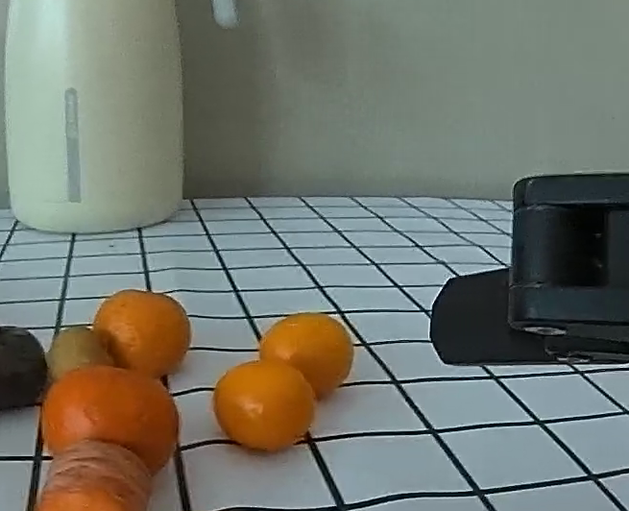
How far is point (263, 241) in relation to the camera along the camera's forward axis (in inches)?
19.40

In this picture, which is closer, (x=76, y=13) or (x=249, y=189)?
(x=76, y=13)

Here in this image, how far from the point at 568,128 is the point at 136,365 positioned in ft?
1.97

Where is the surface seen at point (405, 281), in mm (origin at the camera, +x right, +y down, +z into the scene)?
(54, 15, 426)

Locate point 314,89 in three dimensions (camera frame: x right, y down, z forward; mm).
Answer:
(3, -153, 648)

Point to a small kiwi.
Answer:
(75, 350)

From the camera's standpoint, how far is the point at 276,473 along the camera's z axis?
223 millimetres

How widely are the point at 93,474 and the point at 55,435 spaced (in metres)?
0.03

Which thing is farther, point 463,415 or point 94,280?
point 94,280

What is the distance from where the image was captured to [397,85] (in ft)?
2.19

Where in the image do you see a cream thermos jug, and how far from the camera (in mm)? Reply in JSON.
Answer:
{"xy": [96, 51], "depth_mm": 463}

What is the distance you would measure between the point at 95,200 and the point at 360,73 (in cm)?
29.1

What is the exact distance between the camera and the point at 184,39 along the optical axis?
60.2cm

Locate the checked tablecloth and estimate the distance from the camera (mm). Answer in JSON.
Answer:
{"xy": [540, 503], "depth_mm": 216}

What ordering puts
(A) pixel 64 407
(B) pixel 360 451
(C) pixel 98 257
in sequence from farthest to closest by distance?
(C) pixel 98 257
(B) pixel 360 451
(A) pixel 64 407

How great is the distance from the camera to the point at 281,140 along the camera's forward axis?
25.59 inches

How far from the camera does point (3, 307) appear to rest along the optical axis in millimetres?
351

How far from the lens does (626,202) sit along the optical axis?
85 mm

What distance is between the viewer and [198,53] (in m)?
0.61

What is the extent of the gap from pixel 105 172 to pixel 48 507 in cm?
34.9
